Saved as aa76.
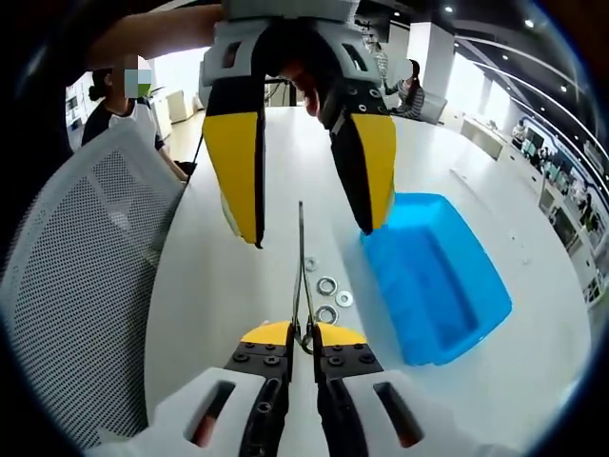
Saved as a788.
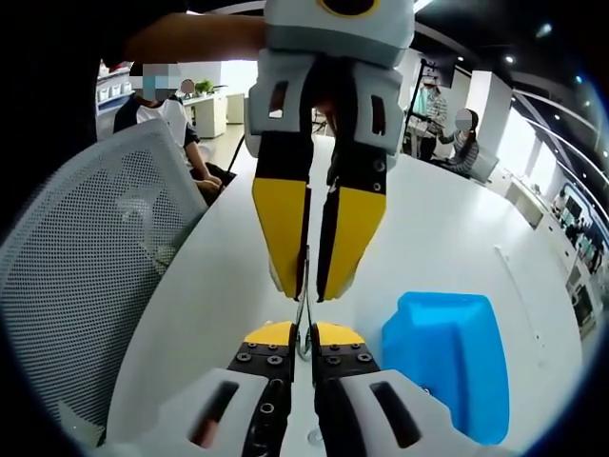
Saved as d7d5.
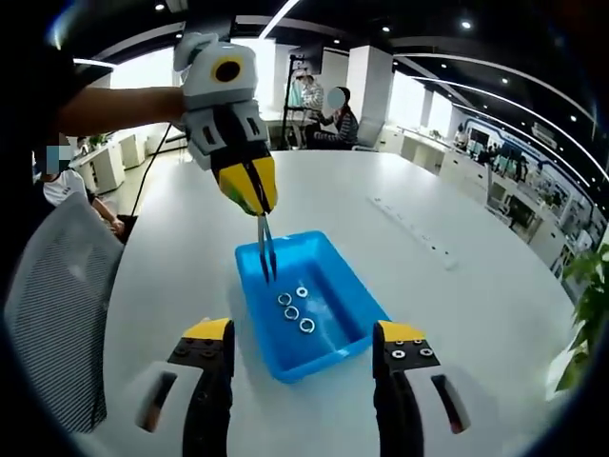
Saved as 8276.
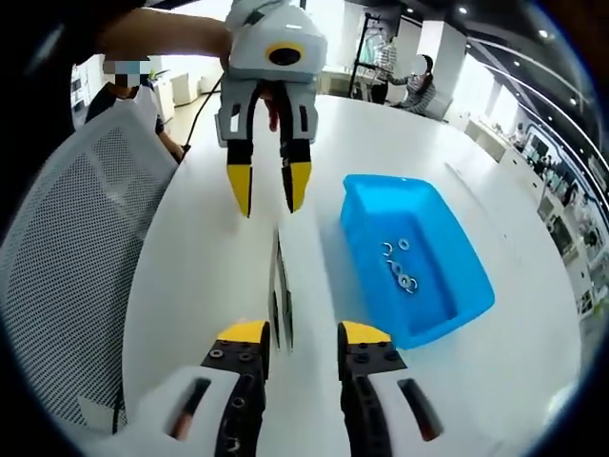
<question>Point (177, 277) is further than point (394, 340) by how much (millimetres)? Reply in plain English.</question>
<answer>Point (177, 277) sits 50 mm further back.</answer>
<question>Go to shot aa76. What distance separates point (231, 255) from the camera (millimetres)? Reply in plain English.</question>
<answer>Approximately 199 mm.</answer>
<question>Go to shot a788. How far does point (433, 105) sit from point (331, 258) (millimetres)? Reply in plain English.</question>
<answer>It comes to 2079 mm.</answer>
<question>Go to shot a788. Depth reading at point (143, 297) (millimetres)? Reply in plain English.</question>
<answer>168 mm from the camera.</answer>
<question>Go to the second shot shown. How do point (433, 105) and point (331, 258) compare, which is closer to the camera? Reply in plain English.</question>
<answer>It's point (331, 258).</answer>
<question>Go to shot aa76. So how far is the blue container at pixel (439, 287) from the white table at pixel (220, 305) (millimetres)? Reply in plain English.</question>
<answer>It comes to 224 mm.</answer>
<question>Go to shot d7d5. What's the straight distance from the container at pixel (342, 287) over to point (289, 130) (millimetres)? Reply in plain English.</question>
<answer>Looks like 2343 mm.</answer>
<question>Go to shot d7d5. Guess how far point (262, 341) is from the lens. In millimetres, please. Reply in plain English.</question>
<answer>The camera is 154 mm from point (262, 341).</answer>
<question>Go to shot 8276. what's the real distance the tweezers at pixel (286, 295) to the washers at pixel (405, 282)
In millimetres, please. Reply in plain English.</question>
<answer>approx 117 mm</answer>
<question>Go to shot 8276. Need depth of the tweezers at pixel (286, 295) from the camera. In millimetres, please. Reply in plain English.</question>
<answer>Roughly 167 mm.</answer>
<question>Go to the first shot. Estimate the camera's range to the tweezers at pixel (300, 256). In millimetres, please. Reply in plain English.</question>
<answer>Somewhere near 195 mm.</answer>
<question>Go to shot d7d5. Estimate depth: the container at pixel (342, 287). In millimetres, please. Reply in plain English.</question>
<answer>Depth: 240 mm.</answer>
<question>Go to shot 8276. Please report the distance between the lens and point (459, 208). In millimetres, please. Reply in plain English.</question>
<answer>It's roughly 280 mm from the lens.</answer>
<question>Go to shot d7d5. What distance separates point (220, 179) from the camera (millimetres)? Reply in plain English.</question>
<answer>Maybe 150 mm.</answer>
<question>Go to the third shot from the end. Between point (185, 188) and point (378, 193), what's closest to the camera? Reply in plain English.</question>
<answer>It looks like point (378, 193) is nearer.</answer>
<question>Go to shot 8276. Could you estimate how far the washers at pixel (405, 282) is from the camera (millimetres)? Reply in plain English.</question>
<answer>Around 180 mm.</answer>
